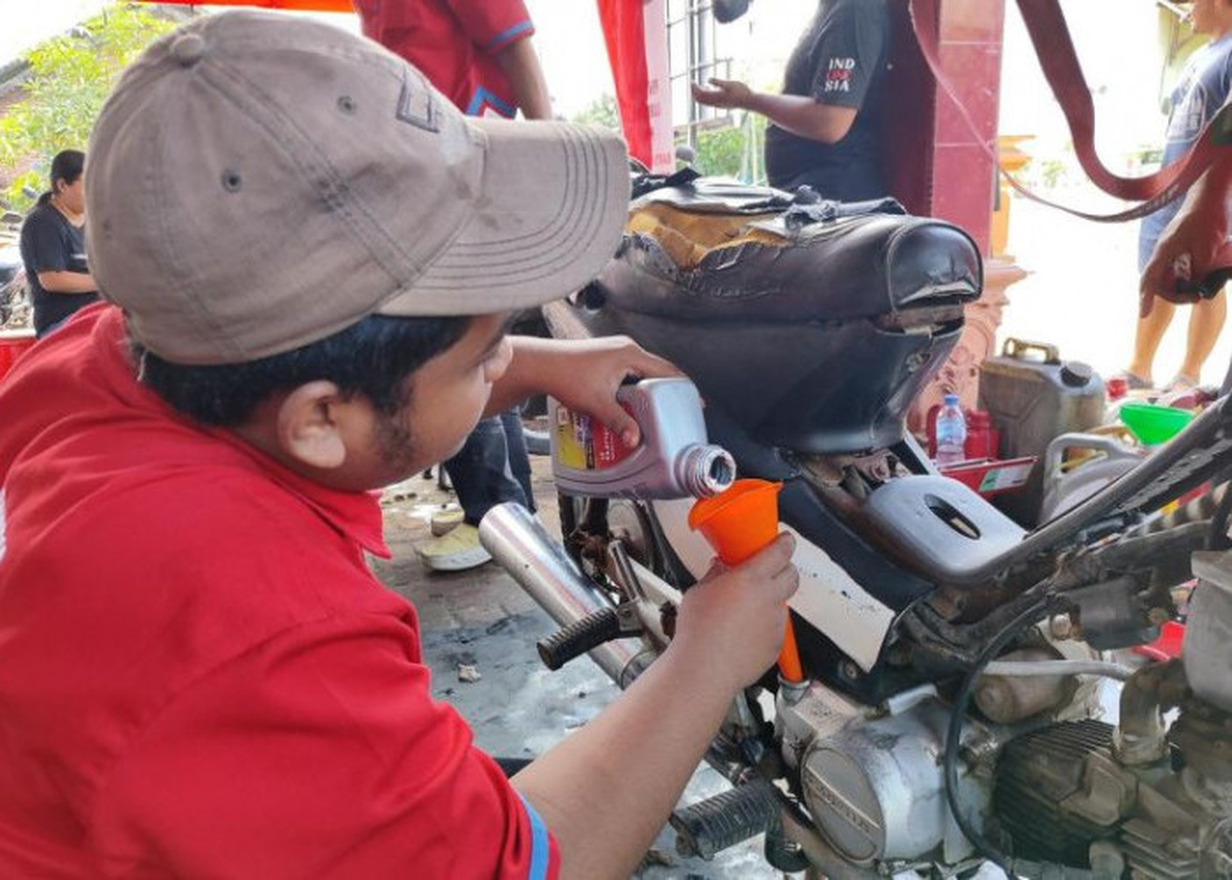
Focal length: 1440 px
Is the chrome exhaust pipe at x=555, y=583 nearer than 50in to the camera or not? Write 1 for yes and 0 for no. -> 0
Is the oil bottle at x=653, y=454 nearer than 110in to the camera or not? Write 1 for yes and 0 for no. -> 1
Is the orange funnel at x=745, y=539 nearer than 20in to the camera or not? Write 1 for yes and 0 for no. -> 0
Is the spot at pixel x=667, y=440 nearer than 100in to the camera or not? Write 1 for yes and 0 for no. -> 1
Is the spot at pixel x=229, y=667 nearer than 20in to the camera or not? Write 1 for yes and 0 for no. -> 0
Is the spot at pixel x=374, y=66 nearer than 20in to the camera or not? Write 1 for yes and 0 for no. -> 0
